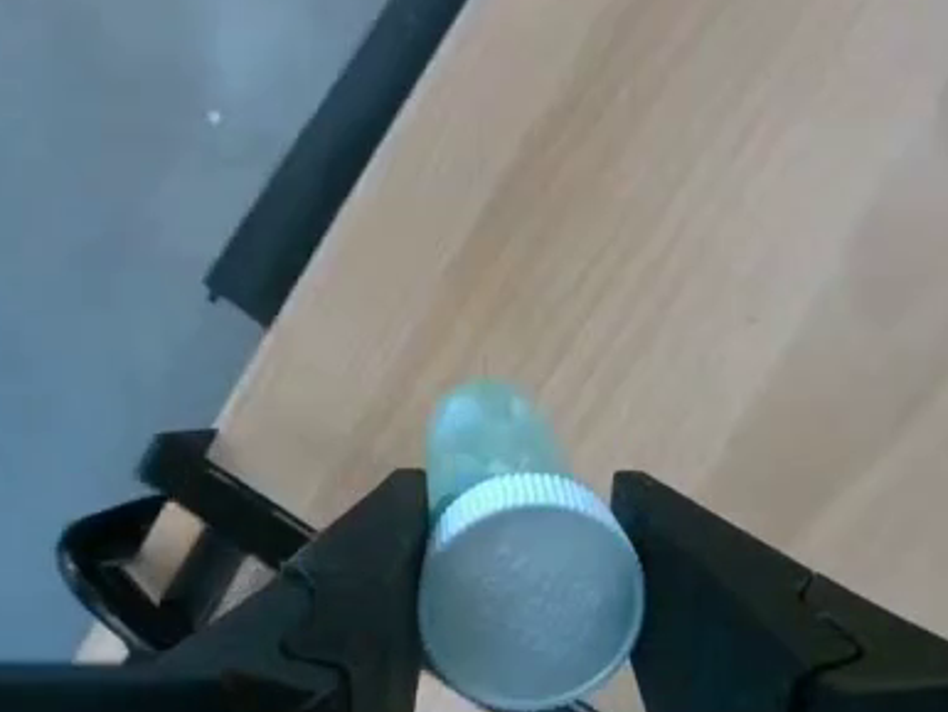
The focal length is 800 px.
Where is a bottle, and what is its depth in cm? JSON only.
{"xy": [530, 590], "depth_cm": 8.8}
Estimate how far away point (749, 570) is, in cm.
7.6
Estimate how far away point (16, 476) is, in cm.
132.3
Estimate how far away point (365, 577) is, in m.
0.07
